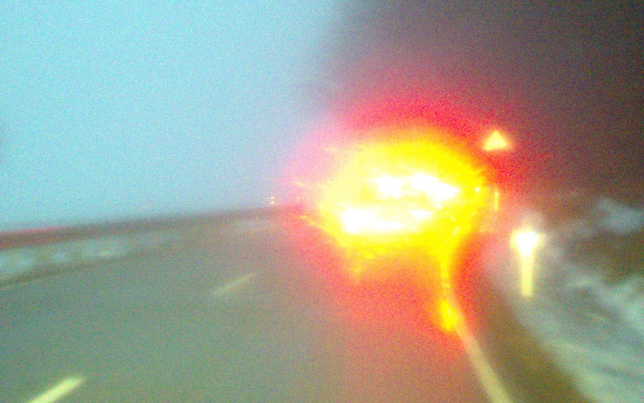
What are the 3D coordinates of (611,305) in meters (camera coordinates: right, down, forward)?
(3.78, 1.34, 18.49)

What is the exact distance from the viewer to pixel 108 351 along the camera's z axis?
1235cm

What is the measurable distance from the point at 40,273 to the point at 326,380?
1215 centimetres

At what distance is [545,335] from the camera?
1279 centimetres

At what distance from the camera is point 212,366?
37.5 feet

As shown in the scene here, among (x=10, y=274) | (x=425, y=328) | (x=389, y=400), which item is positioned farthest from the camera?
(x=10, y=274)

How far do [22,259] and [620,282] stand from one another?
9888 millimetres

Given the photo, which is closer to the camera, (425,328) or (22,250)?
(425,328)

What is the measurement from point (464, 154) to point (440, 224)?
49.4ft

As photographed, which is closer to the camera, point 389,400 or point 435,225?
point 389,400

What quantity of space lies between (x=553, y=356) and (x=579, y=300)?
7.19m

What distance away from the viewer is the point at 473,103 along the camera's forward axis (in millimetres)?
42495

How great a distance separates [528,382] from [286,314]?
5.50 meters

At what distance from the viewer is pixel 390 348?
1247 centimetres

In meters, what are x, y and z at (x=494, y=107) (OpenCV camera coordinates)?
(5.18, -2.80, 42.48)

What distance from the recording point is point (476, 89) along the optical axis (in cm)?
4247

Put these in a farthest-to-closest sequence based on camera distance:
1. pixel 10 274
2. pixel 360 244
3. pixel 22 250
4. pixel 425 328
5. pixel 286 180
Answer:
pixel 286 180 → pixel 360 244 → pixel 22 250 → pixel 10 274 → pixel 425 328

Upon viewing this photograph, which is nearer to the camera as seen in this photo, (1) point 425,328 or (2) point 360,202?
(1) point 425,328

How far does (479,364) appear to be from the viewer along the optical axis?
11568 mm

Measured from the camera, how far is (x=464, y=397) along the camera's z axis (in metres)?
9.79

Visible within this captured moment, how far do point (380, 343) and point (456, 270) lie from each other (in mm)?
9182

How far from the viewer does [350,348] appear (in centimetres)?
1273

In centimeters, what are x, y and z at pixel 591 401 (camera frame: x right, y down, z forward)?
(177, 130, 929)
